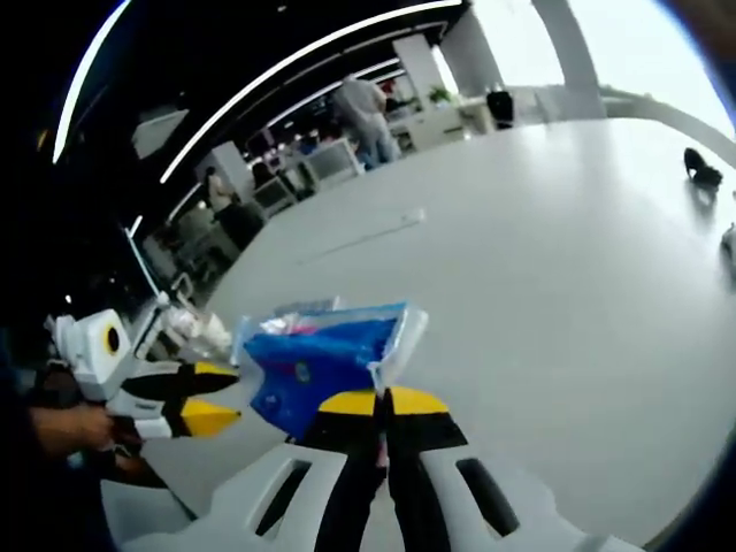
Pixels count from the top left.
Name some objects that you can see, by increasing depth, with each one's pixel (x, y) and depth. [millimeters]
green potted plant: [439, 96]; 2574 mm
computer monitor: [258, 145]; 2810 mm

